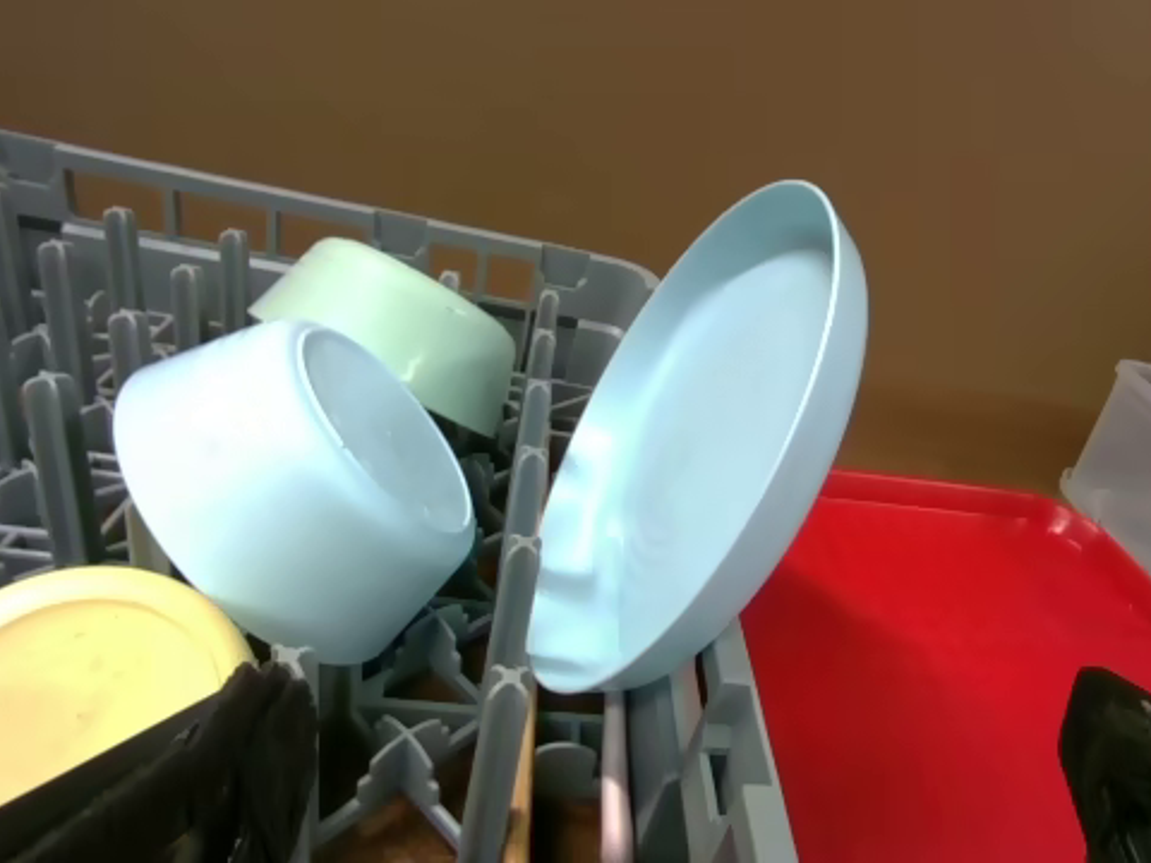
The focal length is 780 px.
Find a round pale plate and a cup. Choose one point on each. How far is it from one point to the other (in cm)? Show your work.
Round pale plate: pixel (94, 646), depth ≈ 14.6 cm
Cup: pixel (286, 456), depth ≈ 21.0 cm
Offset in the image plane ≈ 3.5 cm
Depth offset = 21.0 - 14.6 = 6.4 cm
Straight-line distance = √(offset in the image plane² + depth offset²) = √(3.5² + 6.4²) = 7.3 cm
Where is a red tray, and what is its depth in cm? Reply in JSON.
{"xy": [953, 590], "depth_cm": 43.4}
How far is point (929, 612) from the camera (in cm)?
41.1
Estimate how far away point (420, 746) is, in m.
0.235
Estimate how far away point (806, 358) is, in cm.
27.1
